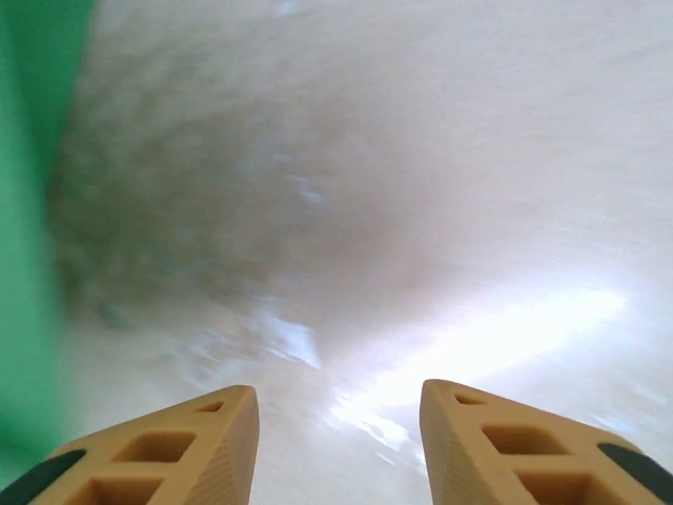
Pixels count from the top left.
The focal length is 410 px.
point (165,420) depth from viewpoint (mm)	74
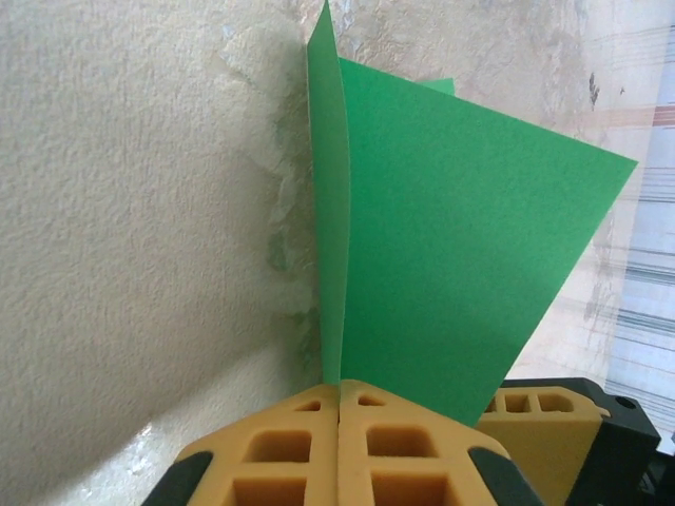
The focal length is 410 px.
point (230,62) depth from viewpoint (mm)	90
